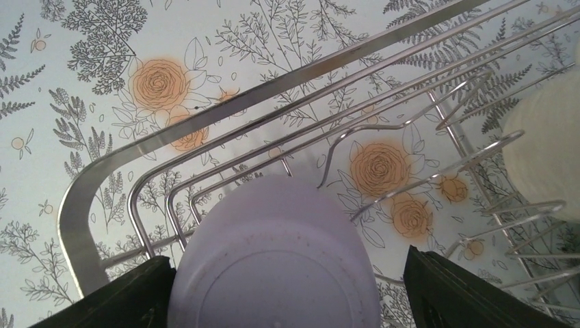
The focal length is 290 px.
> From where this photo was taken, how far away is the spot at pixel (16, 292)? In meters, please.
Maybe 0.192 meters.
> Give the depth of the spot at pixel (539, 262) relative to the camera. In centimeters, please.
21.2 centimeters from the camera.
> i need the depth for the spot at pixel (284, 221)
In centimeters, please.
About 7.4 centimeters from the camera.
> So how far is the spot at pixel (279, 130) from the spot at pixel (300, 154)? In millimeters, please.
That's roughly 23 millimeters.
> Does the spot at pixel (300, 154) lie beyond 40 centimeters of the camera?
no
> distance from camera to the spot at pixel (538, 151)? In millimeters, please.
Close to 160 millimeters.
